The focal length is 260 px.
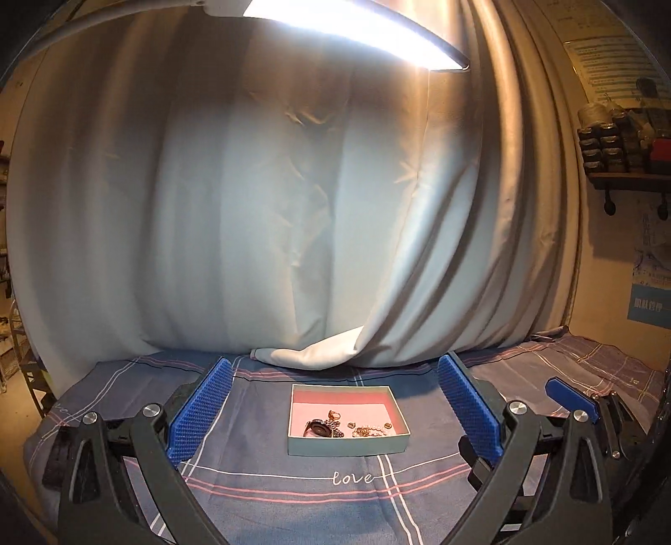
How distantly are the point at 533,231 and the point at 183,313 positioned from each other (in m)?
1.011

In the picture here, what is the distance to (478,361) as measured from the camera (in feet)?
2.165

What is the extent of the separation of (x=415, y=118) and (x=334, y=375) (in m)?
0.624

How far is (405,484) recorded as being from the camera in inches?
11.44

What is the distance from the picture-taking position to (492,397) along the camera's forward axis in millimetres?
75

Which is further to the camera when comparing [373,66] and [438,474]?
[373,66]

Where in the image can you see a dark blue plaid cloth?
(260, 515)

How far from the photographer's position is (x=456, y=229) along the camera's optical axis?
45.4cm

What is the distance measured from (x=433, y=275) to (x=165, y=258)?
562 millimetres

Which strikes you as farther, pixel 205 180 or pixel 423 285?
pixel 423 285

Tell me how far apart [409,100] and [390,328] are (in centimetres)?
50.3

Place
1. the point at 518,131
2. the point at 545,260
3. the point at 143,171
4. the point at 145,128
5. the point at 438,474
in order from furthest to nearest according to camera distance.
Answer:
the point at 545,260, the point at 518,131, the point at 143,171, the point at 145,128, the point at 438,474

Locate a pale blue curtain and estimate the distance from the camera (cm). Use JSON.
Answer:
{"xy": [251, 209], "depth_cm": 46.5}

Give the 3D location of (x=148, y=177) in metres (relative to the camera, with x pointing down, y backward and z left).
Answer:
(-0.213, -0.391, 0.380)

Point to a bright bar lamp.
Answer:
[357,31]

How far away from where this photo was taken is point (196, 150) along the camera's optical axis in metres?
0.381

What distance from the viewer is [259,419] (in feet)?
1.412

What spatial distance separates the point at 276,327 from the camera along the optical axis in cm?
61.7

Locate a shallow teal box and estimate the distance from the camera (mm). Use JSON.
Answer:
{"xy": [347, 445], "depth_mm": 351}

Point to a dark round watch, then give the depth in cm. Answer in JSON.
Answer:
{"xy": [319, 427], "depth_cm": 39.6}

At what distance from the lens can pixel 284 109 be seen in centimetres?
42.5

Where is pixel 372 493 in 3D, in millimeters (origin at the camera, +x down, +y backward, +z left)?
(304, -278, -54)
